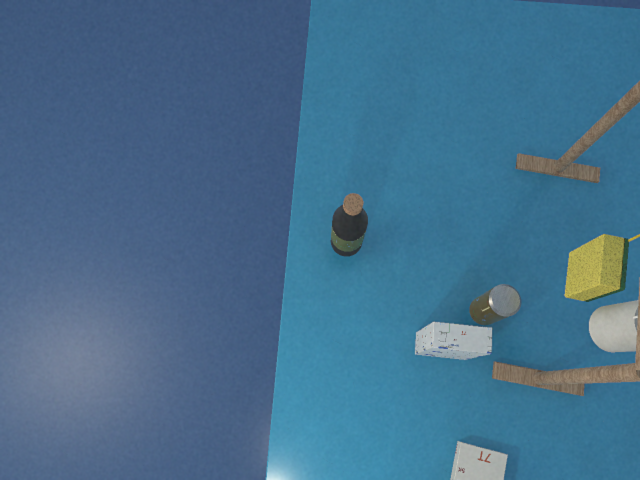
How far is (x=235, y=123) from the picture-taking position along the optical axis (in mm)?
1827

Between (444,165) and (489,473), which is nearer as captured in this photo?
(489,473)

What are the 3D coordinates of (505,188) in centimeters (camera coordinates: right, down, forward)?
(36.1, -10.0, 112.8)

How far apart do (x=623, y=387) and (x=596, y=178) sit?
0.392 m

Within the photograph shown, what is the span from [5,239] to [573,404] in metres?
1.581

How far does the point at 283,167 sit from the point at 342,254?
0.767 m

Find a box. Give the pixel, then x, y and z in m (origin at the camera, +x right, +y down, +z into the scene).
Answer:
(453, 341), at (0.204, 0.155, 0.887)

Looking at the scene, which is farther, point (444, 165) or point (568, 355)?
point (444, 165)

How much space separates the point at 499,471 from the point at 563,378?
20.3 cm

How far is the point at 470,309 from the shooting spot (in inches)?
41.53

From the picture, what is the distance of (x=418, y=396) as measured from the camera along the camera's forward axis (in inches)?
40.48

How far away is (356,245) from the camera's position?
102.5 centimetres

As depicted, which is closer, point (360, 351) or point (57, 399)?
point (360, 351)

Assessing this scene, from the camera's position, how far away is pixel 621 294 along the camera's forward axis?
42.34 inches

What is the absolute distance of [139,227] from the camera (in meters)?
1.739

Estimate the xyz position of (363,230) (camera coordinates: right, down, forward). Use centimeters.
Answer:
(7.2, -1.6, 95.8)

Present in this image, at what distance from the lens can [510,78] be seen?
1189 mm

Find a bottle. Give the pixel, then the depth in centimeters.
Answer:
(349,226), 93.4 centimeters

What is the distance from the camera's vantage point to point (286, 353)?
104.7cm
